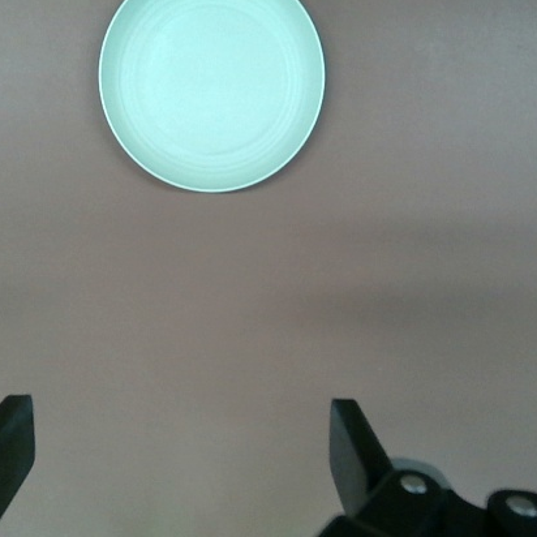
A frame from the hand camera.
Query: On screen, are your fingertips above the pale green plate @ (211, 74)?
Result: no
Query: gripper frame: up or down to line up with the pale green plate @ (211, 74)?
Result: up
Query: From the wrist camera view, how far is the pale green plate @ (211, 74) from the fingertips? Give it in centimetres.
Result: 41.8
